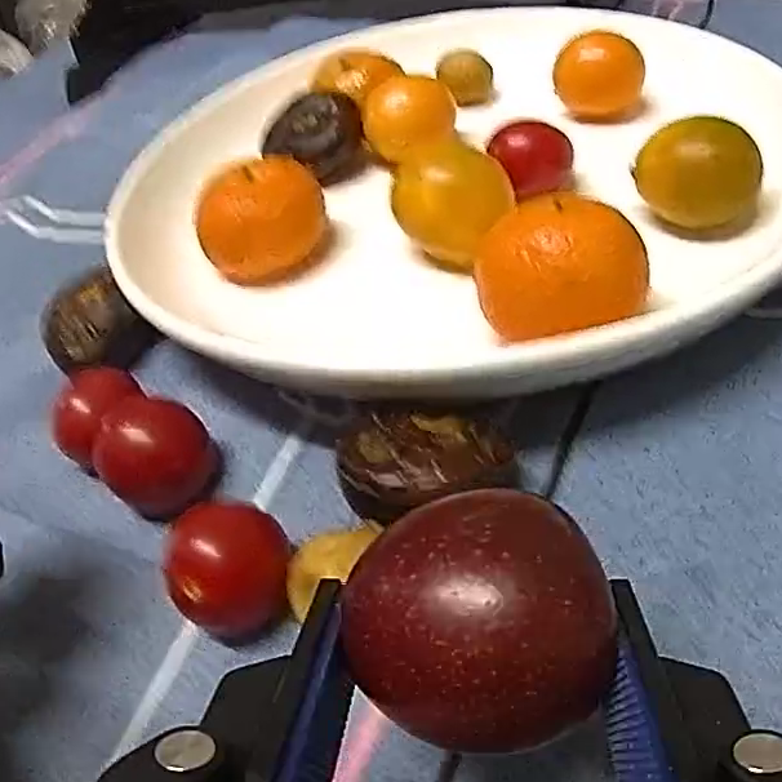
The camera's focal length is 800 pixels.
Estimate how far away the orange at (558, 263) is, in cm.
20.6
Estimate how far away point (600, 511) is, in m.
0.185
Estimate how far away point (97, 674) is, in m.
0.168
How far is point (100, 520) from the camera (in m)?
0.203
